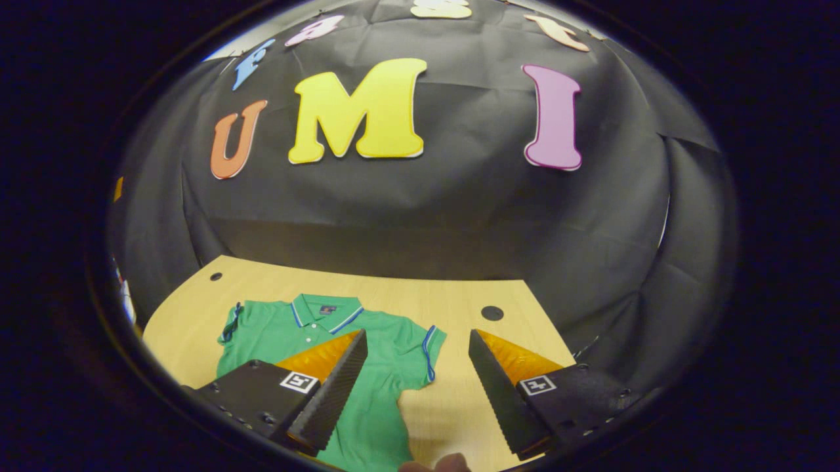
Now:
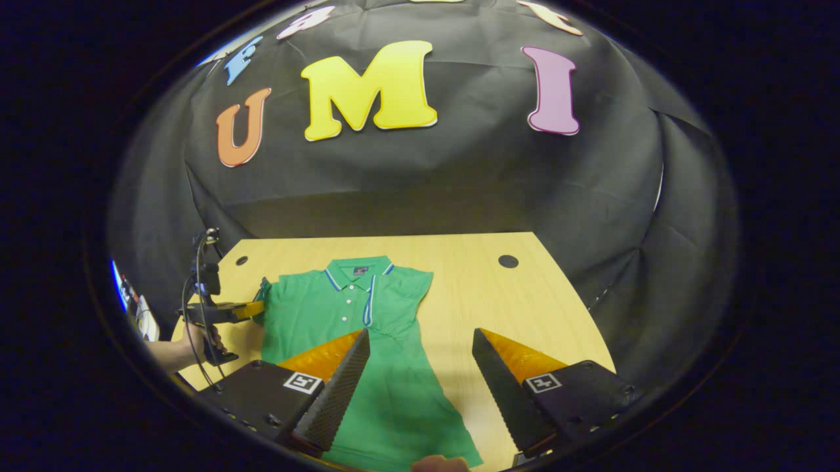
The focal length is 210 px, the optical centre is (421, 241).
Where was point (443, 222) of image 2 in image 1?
[424, 265]
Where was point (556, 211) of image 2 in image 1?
[551, 256]
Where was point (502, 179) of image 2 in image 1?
[491, 220]
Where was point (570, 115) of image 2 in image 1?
[572, 147]
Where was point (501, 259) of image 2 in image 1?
[485, 311]
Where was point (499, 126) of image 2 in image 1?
[491, 159]
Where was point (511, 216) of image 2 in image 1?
[500, 261]
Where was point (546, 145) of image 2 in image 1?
[543, 182]
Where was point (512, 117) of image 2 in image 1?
[506, 149]
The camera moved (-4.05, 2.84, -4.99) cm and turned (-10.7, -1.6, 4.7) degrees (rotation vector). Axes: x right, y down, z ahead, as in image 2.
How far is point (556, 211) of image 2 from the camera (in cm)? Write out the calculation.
In image 1: (551, 256)
Lens distortion: too large to triangulate
Depth ≈ 53.0 cm
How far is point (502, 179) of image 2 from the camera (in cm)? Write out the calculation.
In image 1: (491, 220)
Lens distortion: too large to triangulate
Depth ≈ 48.8 cm
